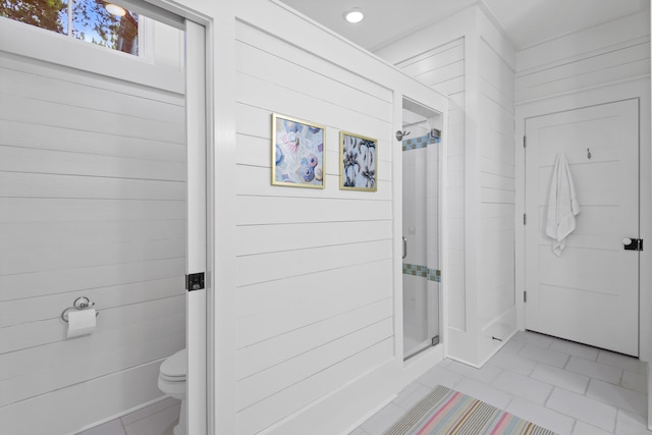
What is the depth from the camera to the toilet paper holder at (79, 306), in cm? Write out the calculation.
Edges: (60, 318), (98, 311)
Real size across the view ≈ 22.7 cm
Size in pixels = √((98 − 60)² + (318 − 311)²) = 39 px
Focal length ≈ 320 px
Depth = focal length × real size / size in pixels = 320 × 22.7 / 39 = 186.3 cm
